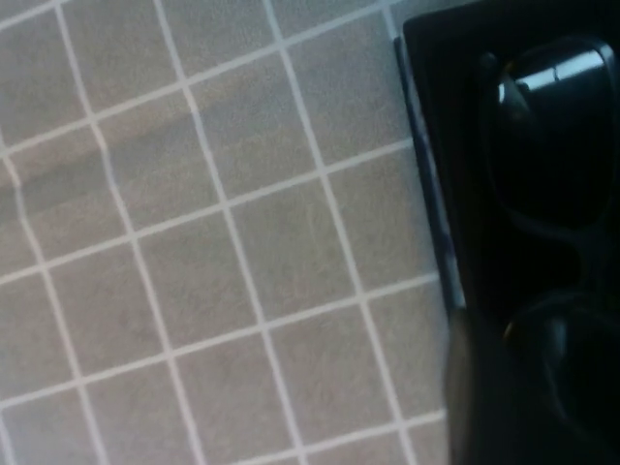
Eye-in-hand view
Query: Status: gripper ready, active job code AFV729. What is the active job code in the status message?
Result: The active job code is AFV729.
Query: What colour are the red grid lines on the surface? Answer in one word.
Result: White
Query: how far between the point at (231, 62) and the case near (426, 194)
Result: 8.9 centimeters.
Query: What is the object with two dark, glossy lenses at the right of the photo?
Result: It is a pair of sunglasses.
Query: How far does the camera sit from the point at (379, 120)?
Result: 21.3 centimeters.
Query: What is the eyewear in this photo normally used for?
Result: It is normally worn to shield the eyes from bright sunlight.
Query: i need the depth for the point at (154, 327)
Result: 23.0 centimeters.
Query: What's the distance to the case near (426, 194) from the camera position?
Result: 21.1 centimeters.
